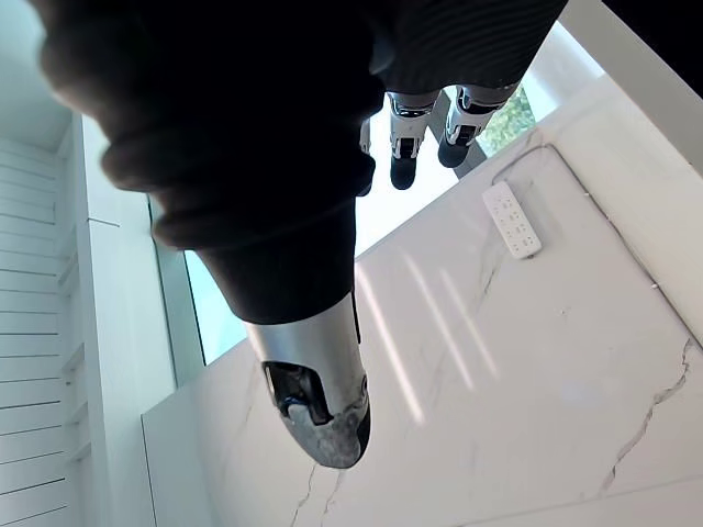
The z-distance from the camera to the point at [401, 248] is 103 cm.
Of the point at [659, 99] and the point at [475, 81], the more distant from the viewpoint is the point at [659, 99].
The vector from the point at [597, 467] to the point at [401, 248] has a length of 69 cm.
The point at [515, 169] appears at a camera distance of 87 cm.
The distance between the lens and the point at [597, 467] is 69 cm.
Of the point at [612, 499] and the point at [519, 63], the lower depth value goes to the point at [519, 63].
